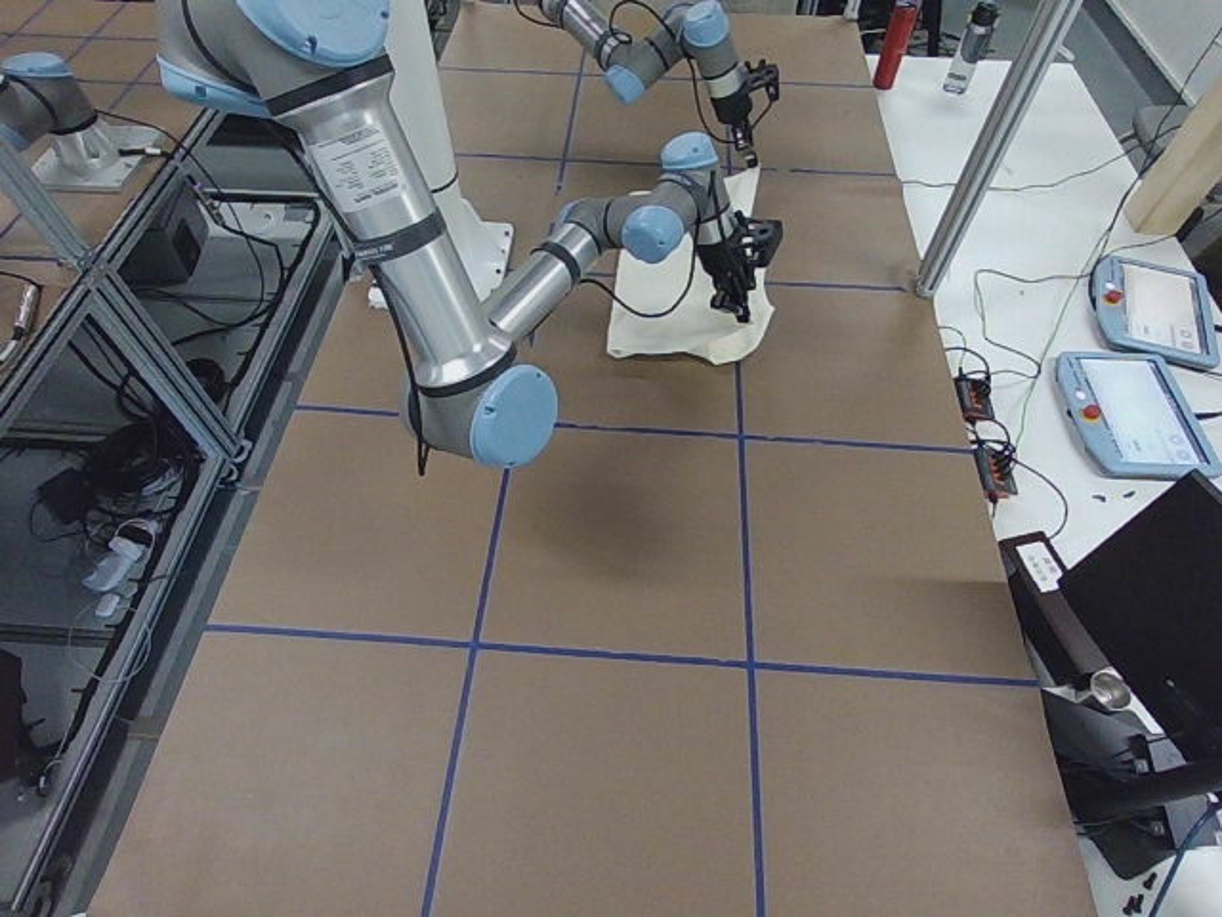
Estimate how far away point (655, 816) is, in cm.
89.5
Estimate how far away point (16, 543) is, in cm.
192.5
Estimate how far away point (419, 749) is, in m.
0.941
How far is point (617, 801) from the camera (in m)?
0.908
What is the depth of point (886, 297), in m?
1.445
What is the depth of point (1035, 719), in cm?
96.6
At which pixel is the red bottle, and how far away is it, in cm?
(898, 35), 197.3 cm
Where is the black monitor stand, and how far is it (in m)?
(1125, 642), 0.925 m
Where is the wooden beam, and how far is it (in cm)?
(1186, 170), 158.2 cm
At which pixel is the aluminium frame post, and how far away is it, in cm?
(995, 157), 116.4 cm
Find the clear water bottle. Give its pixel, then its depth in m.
(974, 41), 1.970 m
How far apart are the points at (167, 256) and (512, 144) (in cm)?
143.0
